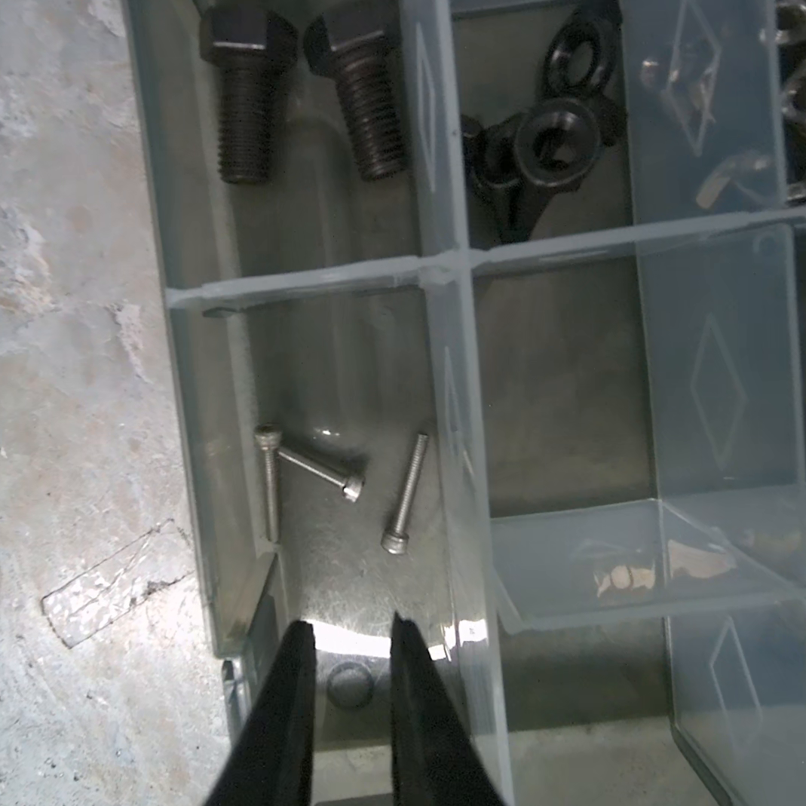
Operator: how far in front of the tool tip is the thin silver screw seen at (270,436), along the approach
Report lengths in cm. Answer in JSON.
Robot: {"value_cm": 7.0}
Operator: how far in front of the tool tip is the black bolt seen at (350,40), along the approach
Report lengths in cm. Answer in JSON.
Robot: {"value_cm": 9.3}
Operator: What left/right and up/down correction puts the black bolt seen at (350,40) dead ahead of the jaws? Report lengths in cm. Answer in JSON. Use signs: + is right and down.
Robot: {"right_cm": 0.3, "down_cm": -9.8}
